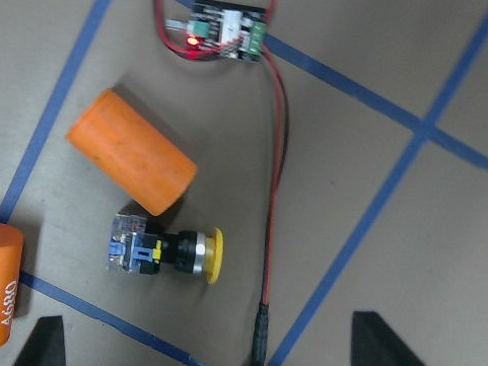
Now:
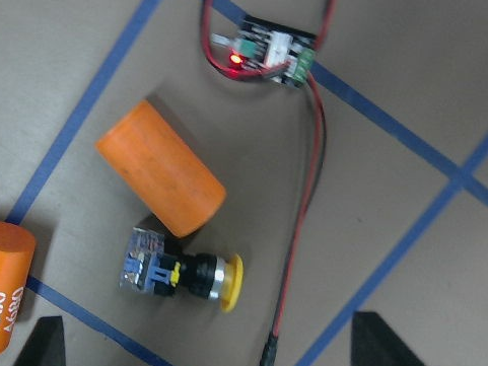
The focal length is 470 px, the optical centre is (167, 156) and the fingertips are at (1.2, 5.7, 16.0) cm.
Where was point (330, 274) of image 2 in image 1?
[311, 238]
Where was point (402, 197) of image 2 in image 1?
[370, 155]
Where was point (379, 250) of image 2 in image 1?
[356, 209]
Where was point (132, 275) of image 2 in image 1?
[117, 257]
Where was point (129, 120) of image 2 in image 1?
[93, 108]
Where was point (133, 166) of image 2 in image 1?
[103, 152]
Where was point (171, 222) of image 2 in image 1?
[147, 202]
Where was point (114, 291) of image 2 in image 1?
[104, 277]
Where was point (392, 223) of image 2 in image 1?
[364, 182]
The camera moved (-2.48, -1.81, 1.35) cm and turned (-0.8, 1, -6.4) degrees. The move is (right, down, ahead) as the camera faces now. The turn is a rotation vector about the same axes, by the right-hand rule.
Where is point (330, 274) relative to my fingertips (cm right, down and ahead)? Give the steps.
Same point in image 1: (311, 238)
Lens distortion: small
With the camera's turn undone = (311, 238) rotated by (0.8, -1, 6.4) degrees = (292, 246)
Disparity in x = 292 - 330 = -38 px
Pixels from centre = 292 - 167 = 125 px
Depth = (focal length * move right - pixels from centre * move ahead) / disparity = (470 * (-2.48) - 125 * 1.35) / (-38) = (-1165.6 - 168.75) / (-38) = -1334.35 / (-38) = 35.1 cm
Right of the camera = (x - centre x) * depth / focal length = (330 - 167) * 35.1 / 470 = 12.2 cm
Down from the camera = (y - centre y) * depth / focal length = (274 - 156) * 35.1 / 470 = 8.8 cm
Offset = (right, down, depth) - fingertips = (12.2, 8.8, 35.1) - (1.2, 5.7, 16.0) = (11.0, 3.1, 19.1) cm
Would closing now pinch that exact spot? no
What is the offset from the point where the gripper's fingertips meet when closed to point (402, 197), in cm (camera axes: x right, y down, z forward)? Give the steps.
Same point in image 1: (370, 155)
Lens distortion: small
With the camera's turn undone = (370, 155) rotated by (0.8, -1, 6.4) degrees = (360, 170)
Disparity in x = 360 - 402 = -42 px
Pixels from centre = 360 - 167 = 193 px
Depth = (focal length * move right - pixels from centre * move ahead) / disparity = (470 * (-2.48) - 193 * 1.35) / (-42) = (-1165.6 - 260.55) / (-42) = -1426.15 / (-42) = 34.0 cm
Right of the camera = (x - centre x) * depth / focal length = (402 - 167) * 34.0 / 470 = 17.0 cm
Down from the camera = (y - centre y) * depth / focal length = (197 - 156) * 34.0 / 470 = 3.0 cm
Offset = (right, down, depth) - fingertips = (17.0, 3.0, 34.0) - (1.2, 5.7, 16.0) = (15.8, -2.7, 18.0) cm
Would closing now pinch that exact spot? no
